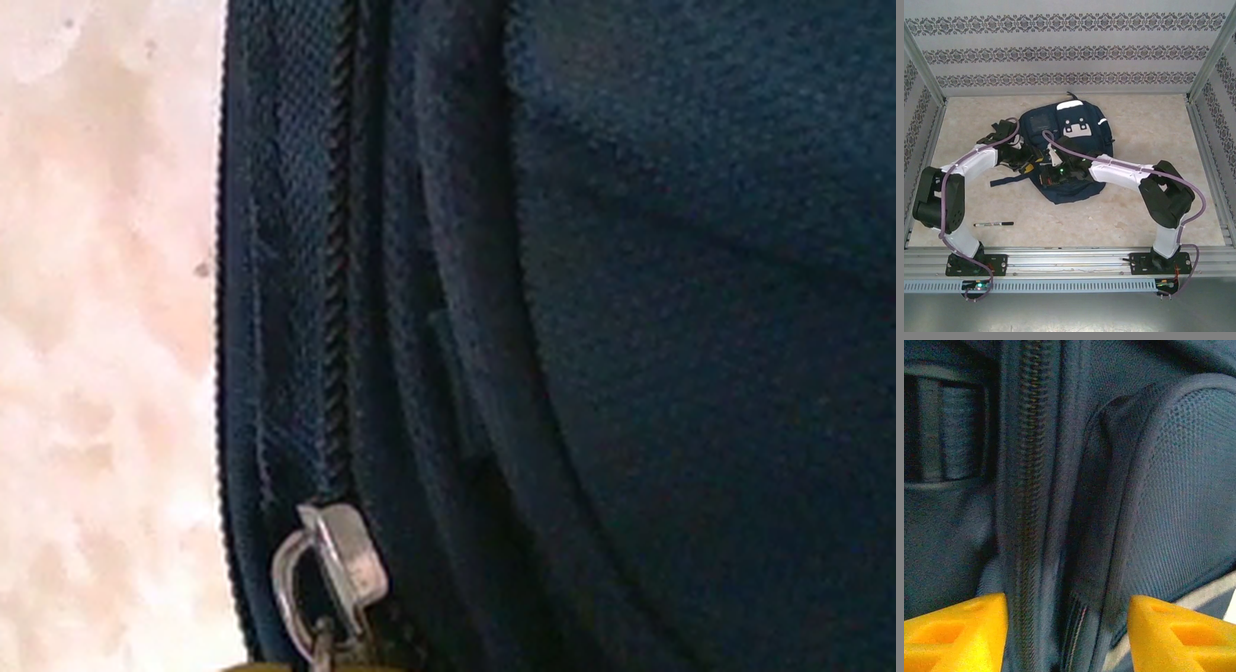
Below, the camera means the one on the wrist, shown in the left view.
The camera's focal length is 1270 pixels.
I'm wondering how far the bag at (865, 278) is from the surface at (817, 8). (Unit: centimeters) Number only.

1.9

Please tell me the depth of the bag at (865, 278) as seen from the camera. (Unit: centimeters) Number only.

9.3

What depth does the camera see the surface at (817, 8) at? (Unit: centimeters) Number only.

8.9

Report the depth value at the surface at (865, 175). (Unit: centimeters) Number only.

9.0

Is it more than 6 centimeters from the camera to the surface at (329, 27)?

yes

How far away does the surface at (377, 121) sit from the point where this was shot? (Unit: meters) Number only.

0.103

